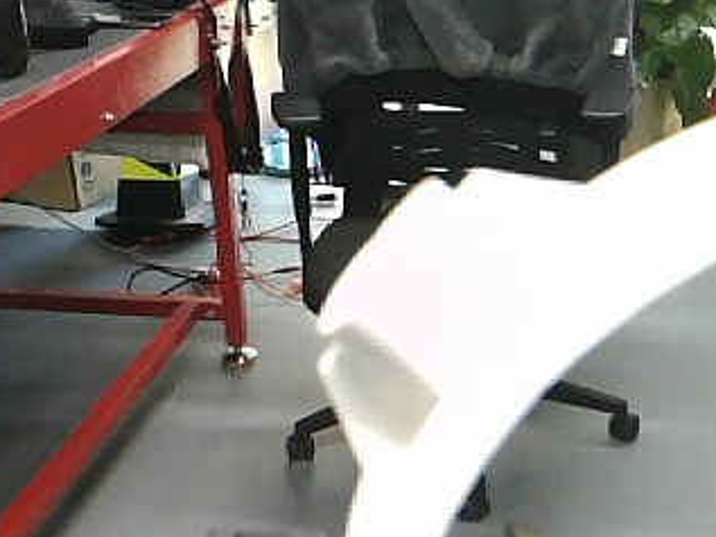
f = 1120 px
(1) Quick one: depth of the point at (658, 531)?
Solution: 1832 mm
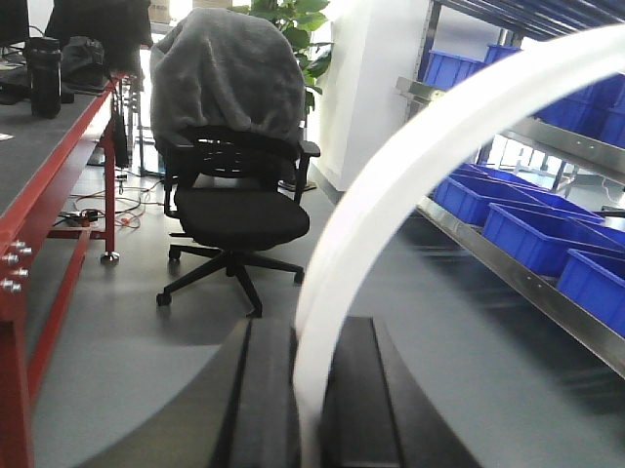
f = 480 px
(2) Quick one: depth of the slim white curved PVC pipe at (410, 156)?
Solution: 80 mm
